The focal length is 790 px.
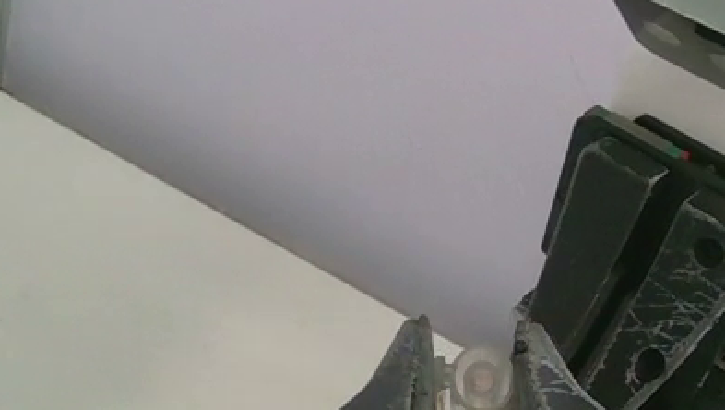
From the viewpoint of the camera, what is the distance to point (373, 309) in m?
0.82

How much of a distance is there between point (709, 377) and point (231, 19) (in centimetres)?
69.9

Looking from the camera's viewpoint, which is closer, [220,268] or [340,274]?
[220,268]

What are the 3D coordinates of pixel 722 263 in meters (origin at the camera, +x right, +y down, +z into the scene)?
(0.085, 0.014, 0.177)

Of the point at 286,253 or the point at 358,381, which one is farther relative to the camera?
the point at 286,253

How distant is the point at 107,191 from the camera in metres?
0.83

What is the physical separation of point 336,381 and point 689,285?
0.57 metres

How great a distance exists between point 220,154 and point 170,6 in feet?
0.52

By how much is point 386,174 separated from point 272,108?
13.7cm

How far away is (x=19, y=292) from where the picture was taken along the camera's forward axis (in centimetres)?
69.4

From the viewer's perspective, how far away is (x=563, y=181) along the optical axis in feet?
0.70

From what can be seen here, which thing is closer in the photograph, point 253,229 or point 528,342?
point 528,342

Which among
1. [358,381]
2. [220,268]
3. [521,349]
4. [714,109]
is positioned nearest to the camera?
[521,349]

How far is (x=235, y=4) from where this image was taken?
82.0 cm

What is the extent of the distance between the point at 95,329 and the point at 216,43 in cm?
31.9

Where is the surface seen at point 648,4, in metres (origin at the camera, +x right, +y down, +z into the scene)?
(0.062, -0.043, 0.166)

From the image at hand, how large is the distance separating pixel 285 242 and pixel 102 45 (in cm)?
28.2

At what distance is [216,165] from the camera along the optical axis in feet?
2.98

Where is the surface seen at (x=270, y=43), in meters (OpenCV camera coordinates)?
(-0.088, -0.160, 0.823)

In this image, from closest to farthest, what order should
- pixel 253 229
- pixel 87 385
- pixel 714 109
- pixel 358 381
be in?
pixel 714 109 < pixel 87 385 < pixel 358 381 < pixel 253 229

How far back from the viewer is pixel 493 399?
0.12m

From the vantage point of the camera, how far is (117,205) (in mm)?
821

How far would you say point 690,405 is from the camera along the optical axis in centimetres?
20.4
